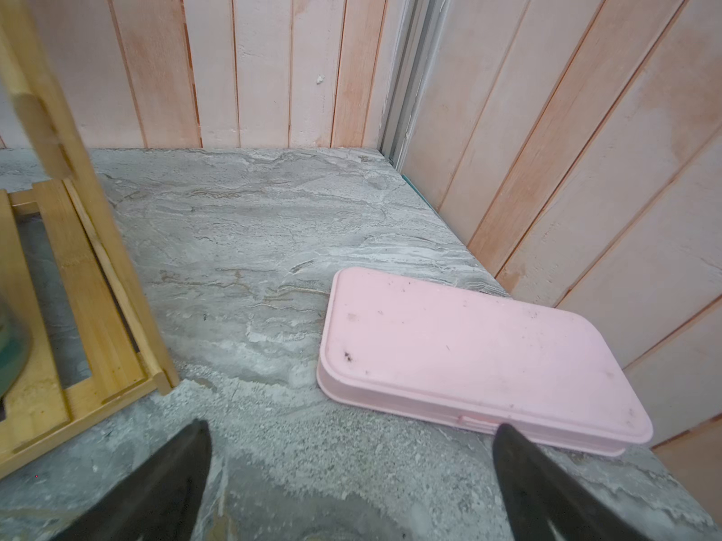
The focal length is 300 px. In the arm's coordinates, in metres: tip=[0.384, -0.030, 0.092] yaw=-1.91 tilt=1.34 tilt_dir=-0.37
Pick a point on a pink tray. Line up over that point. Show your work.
Pink tray: at (438, 353)
Going straight down, the gripper lands at: (328, 516)
Error right in the image ≈ 0.062 m
Error up in the image ≈ 0.073 m
Image right, in the arm's axes = (cos(yaw), sin(yaw)) = (cos(-1.91), sin(-1.91)) = (-0.333, -0.943)
Image up, in the arm's axes = (-sin(yaw), cos(yaw)) = (0.943, -0.333)
Move = error right × image right + error up × image up = 0.062 × (-0.333, -0.943) + 0.073 × (0.943, -0.333) = (0.048, -0.083) m
Target = tip + move = (0.384, -0.030) + (0.048, -0.083) = (0.432, -0.113) m
Length of the move = √(0.048² + (-0.083)²) = 0.096 m
Lined up to begin with (within 0.02 m)? 0.096 ≥ 0.02, so no
